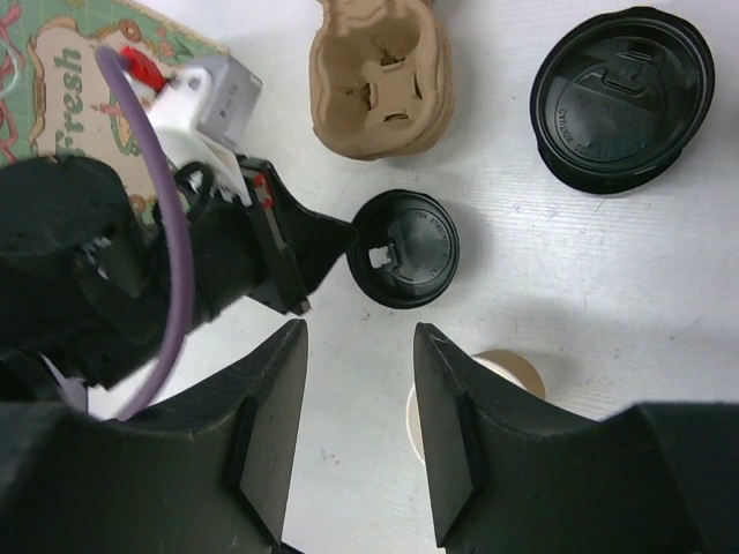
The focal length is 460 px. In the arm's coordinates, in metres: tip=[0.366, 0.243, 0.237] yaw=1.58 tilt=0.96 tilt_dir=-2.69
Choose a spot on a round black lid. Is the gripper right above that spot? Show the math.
Round black lid: at (621, 92)
Spot straight below the gripper: (519, 290)
Error right in the image ~ 0.069 m
Error up in the image ~ 0.120 m
Image right, in the arm's axes = (cos(yaw), sin(yaw)) = (cos(1.58), sin(1.58)) = (-0.009, 1.000)
Image up, in the arm's axes = (-sin(yaw), cos(yaw)) = (-1.000, -0.009)
Move = error right * image right + error up * image up = 0.069 * (-0.009, 1.000) + 0.120 * (-1.000, -0.009) = (-0.121, 0.068) m
New position = tip + move = (0.366, 0.243) + (-0.121, 0.068) = (0.245, 0.311) m
Length of the move = sqrt((-0.121)**2 + 0.068**2) = 0.139 m
Lined up (within 0.02 m)? 0.139 >= 0.02, so no
